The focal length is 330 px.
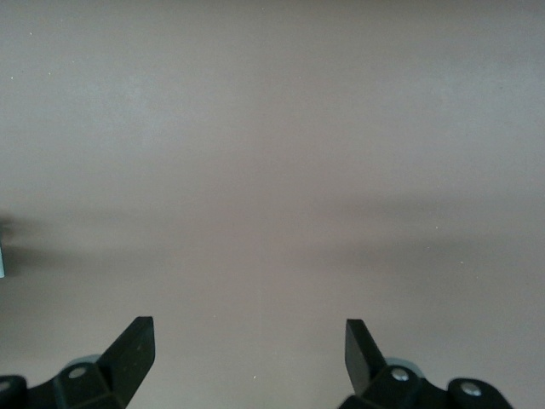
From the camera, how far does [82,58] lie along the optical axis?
1.665 ft

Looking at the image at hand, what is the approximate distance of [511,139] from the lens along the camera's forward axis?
0.526 metres

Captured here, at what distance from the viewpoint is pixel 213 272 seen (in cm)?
57.5

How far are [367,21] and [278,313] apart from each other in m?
0.499

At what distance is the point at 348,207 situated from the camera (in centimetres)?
55.0

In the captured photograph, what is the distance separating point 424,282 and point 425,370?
176mm

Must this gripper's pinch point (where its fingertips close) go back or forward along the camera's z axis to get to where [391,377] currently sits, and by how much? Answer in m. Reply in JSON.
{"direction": "back", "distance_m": 0.061}

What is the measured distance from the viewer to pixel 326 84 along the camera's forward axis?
20.19 inches

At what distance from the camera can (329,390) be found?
61.9 cm

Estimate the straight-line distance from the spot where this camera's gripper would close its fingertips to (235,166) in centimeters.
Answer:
39.8

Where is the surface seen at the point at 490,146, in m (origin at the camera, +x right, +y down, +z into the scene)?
(0.349, -0.097, 0.529)

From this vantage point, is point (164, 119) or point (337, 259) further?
point (337, 259)

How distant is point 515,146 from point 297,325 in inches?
18.55

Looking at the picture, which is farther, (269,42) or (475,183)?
(475,183)

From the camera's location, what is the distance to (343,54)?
1.653 ft

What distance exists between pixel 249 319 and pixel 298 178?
26.9cm

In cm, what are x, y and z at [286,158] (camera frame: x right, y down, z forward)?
(1.9, -7.6, 53.5)

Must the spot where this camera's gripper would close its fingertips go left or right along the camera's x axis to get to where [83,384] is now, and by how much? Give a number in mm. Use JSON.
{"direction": "left", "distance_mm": 48}

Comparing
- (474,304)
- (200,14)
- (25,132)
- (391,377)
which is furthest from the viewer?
(474,304)

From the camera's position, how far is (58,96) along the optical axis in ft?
1.703

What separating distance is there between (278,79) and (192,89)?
13.6 cm

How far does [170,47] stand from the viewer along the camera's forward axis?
0.504 meters

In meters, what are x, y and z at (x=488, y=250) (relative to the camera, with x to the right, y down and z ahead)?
(0.368, 0.076, 0.562)

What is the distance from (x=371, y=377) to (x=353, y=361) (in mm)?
22

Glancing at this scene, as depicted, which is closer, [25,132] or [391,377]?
[391,377]

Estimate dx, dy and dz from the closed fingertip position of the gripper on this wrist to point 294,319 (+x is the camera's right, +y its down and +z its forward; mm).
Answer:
(46, 145, 427)

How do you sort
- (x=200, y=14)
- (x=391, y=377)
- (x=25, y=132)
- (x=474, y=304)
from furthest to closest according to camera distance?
(x=474, y=304)
(x=25, y=132)
(x=200, y=14)
(x=391, y=377)
